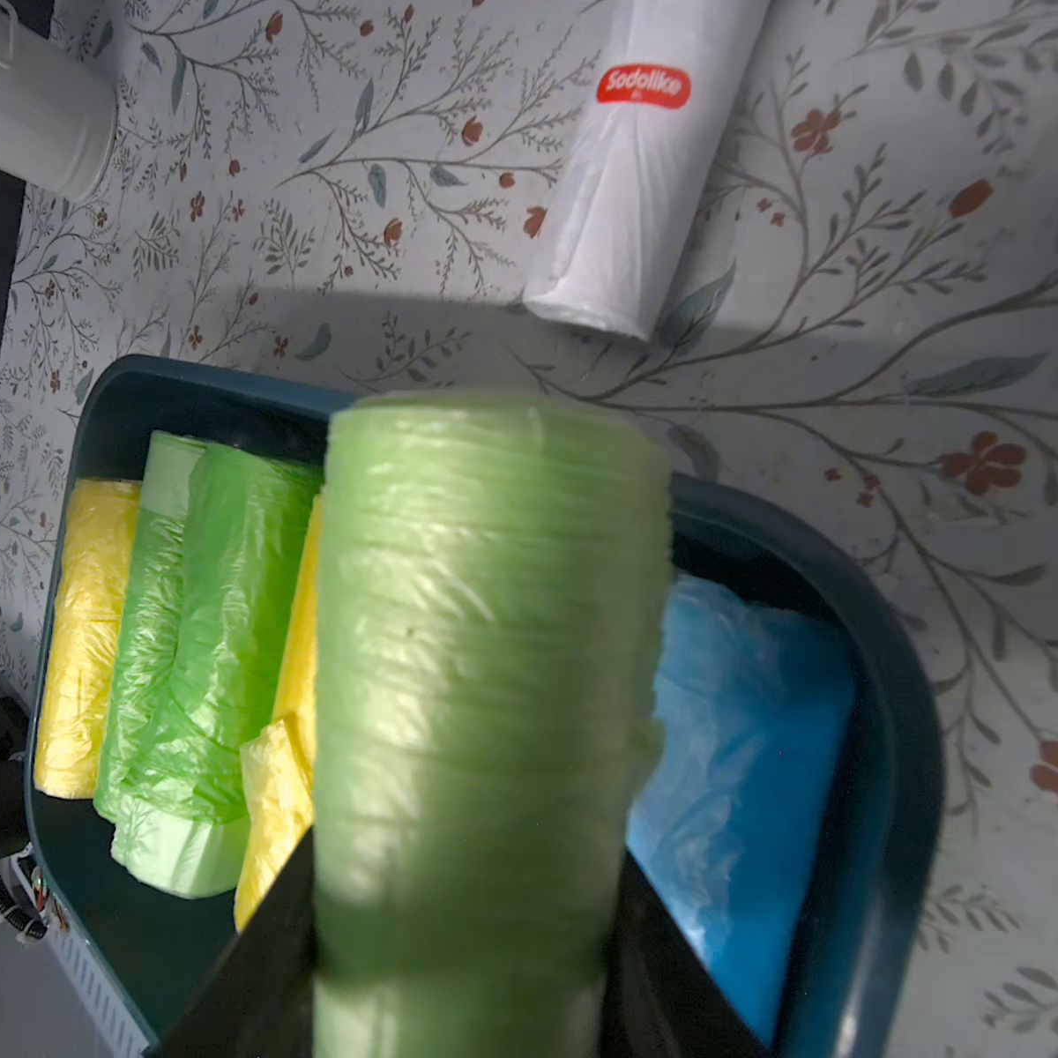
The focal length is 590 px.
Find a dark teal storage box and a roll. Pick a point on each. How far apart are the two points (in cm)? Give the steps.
Dark teal storage box: at (156, 964), depth ≈ 26.2 cm
Roll: at (98, 534), depth ≈ 25.4 cm
Difference in the image plane ≈ 17.8 cm
Depth difference = 26.2 − 25.4 = 0.8 cm
Distance = √(difference in the image plane² + depth difference²) = √(17.8² + 0.8²) = 17.8 cm
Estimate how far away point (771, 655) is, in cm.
14.0
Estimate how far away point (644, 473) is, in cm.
6.9
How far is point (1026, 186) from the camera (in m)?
0.155
